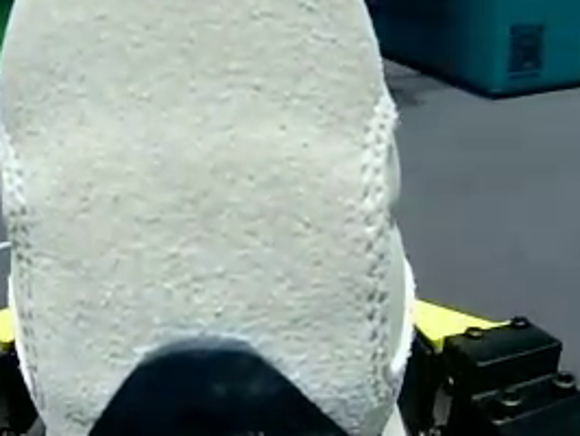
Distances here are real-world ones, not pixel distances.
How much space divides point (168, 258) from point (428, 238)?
159mm

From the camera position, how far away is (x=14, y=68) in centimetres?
5.3

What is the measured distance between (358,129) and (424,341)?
53mm

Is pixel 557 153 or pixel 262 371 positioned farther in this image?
pixel 557 153

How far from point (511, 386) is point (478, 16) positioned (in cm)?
36.6

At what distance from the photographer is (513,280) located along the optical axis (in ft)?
0.545

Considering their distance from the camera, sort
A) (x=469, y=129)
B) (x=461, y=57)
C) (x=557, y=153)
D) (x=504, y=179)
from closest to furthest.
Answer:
1. (x=504, y=179)
2. (x=557, y=153)
3. (x=469, y=129)
4. (x=461, y=57)

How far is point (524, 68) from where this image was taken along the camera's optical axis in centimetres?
35.6

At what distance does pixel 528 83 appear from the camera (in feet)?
1.195

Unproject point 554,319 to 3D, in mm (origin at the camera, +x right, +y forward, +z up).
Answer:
(95, 144, -40)

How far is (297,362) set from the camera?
0.200 ft

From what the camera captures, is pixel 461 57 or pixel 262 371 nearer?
pixel 262 371

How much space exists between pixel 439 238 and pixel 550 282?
0.055 metres

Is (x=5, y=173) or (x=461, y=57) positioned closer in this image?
(x=5, y=173)

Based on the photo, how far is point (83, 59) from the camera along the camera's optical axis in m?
0.052

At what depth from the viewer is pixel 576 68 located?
372mm

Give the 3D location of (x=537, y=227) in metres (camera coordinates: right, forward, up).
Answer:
(0.116, 0.195, -0.009)

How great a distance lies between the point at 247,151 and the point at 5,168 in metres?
0.034

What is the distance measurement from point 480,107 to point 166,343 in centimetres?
35.0

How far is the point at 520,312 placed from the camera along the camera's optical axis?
0.150 metres

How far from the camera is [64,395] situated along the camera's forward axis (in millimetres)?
60

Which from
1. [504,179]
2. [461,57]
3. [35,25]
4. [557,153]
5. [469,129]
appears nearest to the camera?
[35,25]

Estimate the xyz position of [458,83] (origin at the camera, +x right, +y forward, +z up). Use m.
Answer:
(0.165, 0.411, 0.121)
